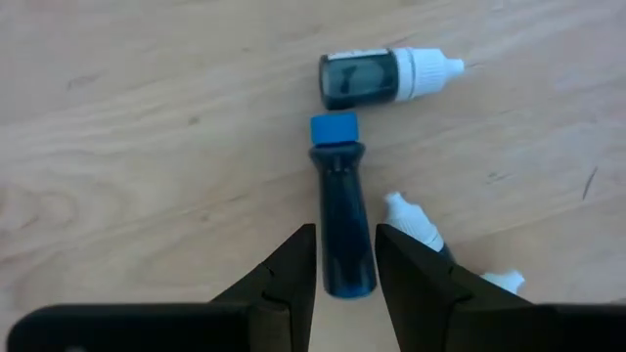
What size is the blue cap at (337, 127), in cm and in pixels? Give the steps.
Actual span ~ 1.5 cm
Edge pixels: (311, 130), (357, 126)
Span in pixels = sqrt((357 - 311)**2 + (130 - 126)**2) = 46 px
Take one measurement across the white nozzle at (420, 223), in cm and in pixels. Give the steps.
Actual span ~ 2.2 cm
Edge pixels: (387, 205), (439, 234)
Span in pixels = sqrt((439 - 387)**2 + (234 - 205)**2) = 60 px
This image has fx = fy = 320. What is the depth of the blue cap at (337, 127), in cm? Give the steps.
Distance from the camera = focal length * actual span / span in pixels = 320 * 1.5 / 46 = 10.4 cm
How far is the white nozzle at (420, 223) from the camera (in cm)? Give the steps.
Distance from the camera = focal length * actual span / span in pixels = 320 * 2.2 / 60 = 11.7 cm
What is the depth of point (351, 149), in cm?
10.4
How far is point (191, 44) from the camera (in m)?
0.115
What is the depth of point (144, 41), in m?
0.115
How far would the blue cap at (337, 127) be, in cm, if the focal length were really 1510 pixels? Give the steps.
Distance from the camera = focal length * actual span / span in pixels = 1510 * 1.5 / 46 = 49.2 cm
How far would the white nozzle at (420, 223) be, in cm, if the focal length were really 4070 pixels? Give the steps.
Distance from the camera = focal length * actual span / span in pixels = 4070 * 2.2 / 60 = 149.2 cm
